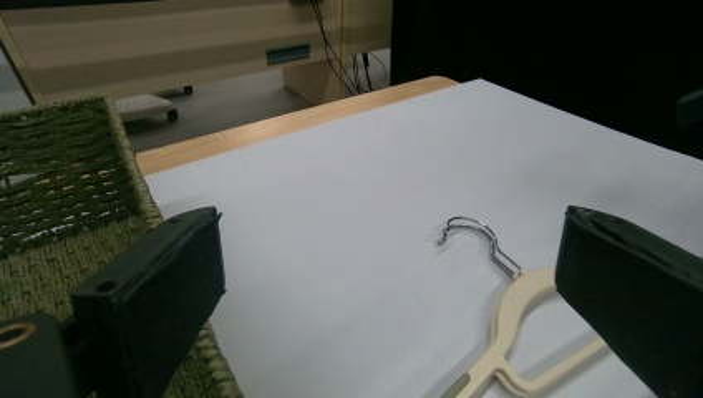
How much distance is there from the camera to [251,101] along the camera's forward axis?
6.670 feet

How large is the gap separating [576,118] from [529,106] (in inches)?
2.85

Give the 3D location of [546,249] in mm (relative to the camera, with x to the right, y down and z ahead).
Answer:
(184, 48, 339)

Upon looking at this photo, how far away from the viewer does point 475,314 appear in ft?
0.92

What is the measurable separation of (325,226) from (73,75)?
1276 mm

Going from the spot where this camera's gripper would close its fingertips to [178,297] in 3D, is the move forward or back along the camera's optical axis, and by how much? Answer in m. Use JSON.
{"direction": "back", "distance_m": 0.042}

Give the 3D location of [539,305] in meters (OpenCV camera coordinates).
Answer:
(0.151, 0.086, 0.288)

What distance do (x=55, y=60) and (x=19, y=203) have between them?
45.14 inches

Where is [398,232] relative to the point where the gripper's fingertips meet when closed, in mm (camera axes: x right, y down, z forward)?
(36, 26, 237)

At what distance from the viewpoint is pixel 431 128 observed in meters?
0.53

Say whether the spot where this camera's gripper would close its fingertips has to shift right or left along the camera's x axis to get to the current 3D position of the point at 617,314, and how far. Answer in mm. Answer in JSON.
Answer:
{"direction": "right", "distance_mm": 45}

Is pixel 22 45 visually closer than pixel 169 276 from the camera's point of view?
No

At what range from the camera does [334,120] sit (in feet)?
1.90

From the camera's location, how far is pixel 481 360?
24.5cm

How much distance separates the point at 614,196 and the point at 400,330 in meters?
0.32

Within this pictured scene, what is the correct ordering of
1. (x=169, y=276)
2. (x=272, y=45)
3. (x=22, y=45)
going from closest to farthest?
(x=169, y=276), (x=22, y=45), (x=272, y=45)

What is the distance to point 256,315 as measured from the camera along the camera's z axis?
0.27m

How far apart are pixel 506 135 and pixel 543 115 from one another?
0.11 metres

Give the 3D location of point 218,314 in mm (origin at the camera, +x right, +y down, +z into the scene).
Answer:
(-101, 87, 271)

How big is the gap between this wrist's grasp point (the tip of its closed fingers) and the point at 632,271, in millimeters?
63

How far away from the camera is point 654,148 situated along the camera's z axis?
503 millimetres

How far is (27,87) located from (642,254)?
1.53m

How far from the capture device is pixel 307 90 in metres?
2.03

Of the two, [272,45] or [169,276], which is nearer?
[169,276]

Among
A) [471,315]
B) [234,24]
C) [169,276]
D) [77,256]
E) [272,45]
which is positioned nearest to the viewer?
[169,276]

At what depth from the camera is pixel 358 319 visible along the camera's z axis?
10.74 inches

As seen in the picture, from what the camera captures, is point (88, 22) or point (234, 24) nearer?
point (88, 22)
